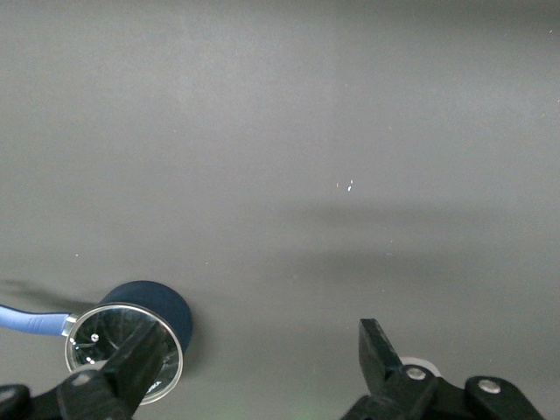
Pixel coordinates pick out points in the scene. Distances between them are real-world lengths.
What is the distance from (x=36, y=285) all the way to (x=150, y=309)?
23.3 cm

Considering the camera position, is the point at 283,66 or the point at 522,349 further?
the point at 522,349

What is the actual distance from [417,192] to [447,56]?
0.194m

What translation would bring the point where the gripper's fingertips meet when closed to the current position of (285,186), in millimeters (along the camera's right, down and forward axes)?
(15, -103, 351)

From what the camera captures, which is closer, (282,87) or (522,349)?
(282,87)

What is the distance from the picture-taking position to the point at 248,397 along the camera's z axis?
61.7 centimetres

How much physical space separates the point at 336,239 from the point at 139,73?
37.7 cm

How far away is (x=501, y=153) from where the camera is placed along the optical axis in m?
0.503

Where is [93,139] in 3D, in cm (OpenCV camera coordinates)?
(-28.0, -11.0, 49.7)

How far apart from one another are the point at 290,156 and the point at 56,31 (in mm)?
362

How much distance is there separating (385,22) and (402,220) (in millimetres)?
284

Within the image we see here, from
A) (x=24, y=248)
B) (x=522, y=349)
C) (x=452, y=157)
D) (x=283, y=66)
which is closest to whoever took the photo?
(x=283, y=66)

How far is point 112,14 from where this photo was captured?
45.5 cm

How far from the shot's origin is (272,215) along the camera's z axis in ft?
1.730

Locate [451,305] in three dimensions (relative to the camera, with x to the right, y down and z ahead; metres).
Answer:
(0.286, 0.155, 0.569)

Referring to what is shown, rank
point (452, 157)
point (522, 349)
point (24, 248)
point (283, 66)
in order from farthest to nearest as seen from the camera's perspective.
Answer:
point (522, 349)
point (24, 248)
point (452, 157)
point (283, 66)

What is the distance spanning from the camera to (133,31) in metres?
0.460

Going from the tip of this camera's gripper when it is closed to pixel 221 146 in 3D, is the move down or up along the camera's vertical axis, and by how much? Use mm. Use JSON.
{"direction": "up", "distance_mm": 161}

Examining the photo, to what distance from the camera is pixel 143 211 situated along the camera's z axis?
0.525 metres

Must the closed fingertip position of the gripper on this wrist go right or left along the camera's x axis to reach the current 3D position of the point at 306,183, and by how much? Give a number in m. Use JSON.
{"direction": "right", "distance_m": 0.047}

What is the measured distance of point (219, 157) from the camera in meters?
0.504

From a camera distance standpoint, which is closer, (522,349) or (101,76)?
(101,76)

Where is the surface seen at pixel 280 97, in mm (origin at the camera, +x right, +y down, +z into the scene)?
(-3, -165, 482)

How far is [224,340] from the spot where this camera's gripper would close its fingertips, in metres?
0.459

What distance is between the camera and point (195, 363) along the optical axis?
1.960 ft

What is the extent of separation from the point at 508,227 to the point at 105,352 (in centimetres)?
64.5

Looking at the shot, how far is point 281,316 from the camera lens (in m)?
0.573
